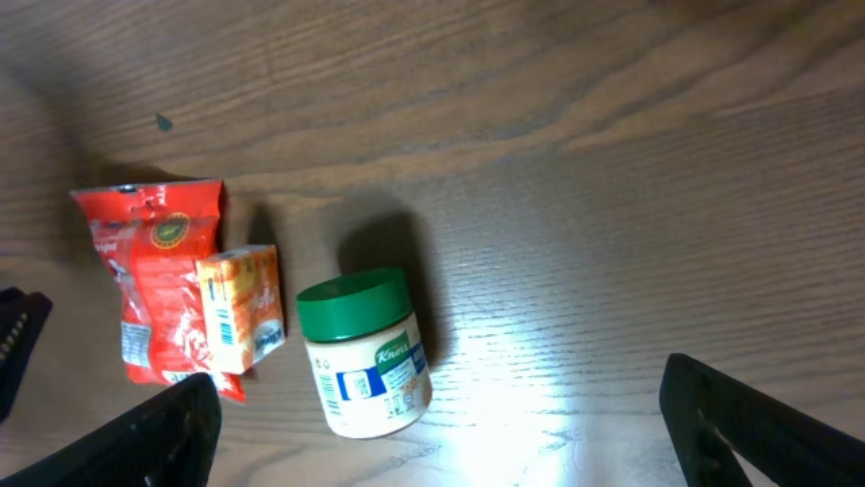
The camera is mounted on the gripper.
| the box at [238, 272] to the jar at [356, 311] straight line | 9.4cm |
| the jar at [356, 311] distance from viewpoint | 23.1cm |
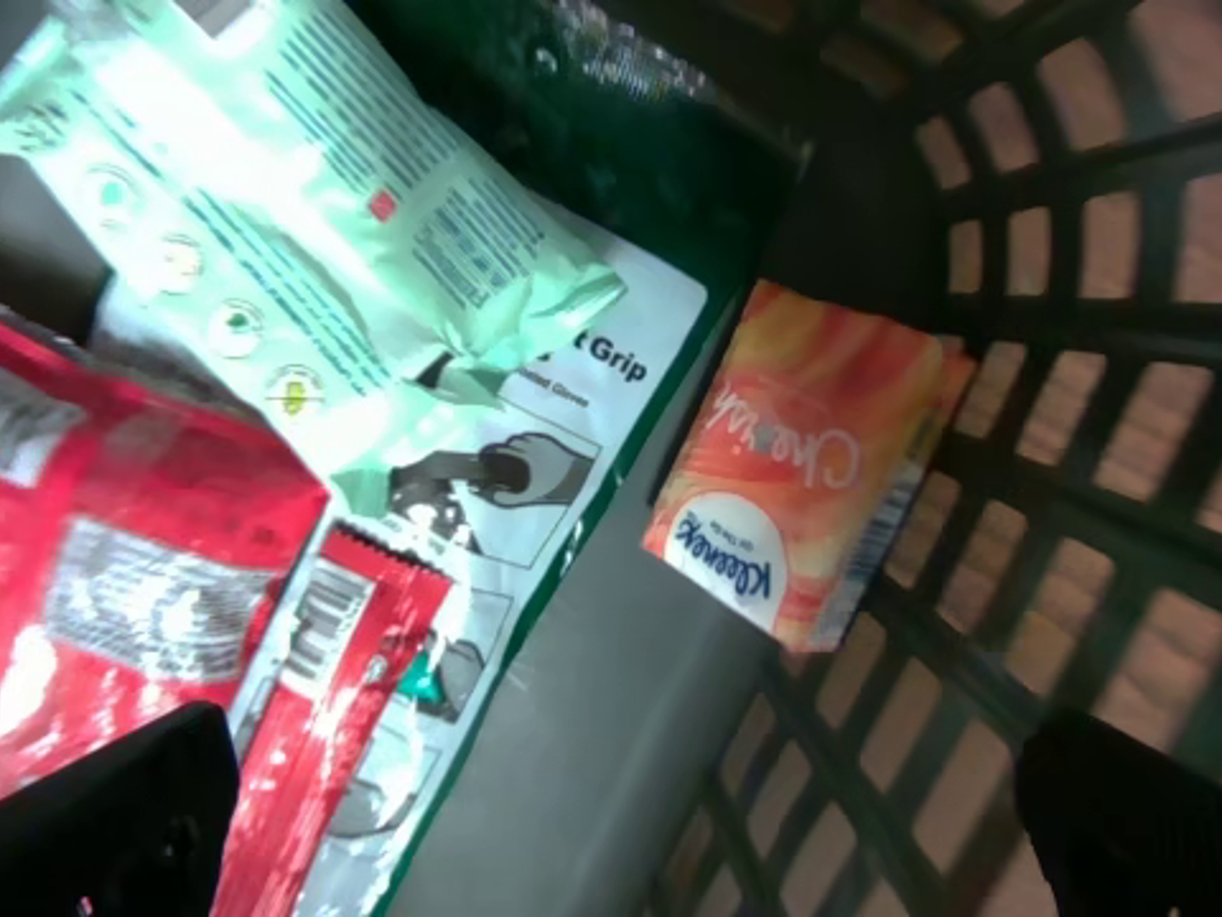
| the orange pack at [823, 393] to the red packet at [370, 602] straight line | 12.0cm |
| the red packet at [370, 602] distance from viewpoint | 20.4cm |
